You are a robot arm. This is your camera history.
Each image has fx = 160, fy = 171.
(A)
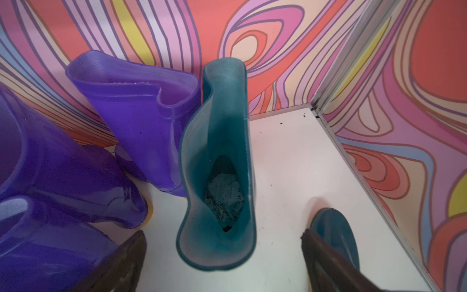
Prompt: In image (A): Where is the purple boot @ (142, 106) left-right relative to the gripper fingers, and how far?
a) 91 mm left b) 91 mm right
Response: a

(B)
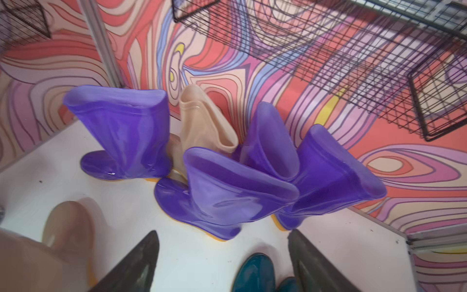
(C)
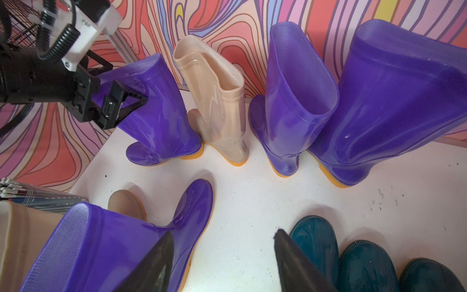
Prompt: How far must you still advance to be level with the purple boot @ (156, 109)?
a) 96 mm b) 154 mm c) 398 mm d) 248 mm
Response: d

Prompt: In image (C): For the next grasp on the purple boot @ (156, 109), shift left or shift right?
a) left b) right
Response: a

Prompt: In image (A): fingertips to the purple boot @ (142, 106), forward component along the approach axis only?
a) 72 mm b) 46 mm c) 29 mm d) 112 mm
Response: d

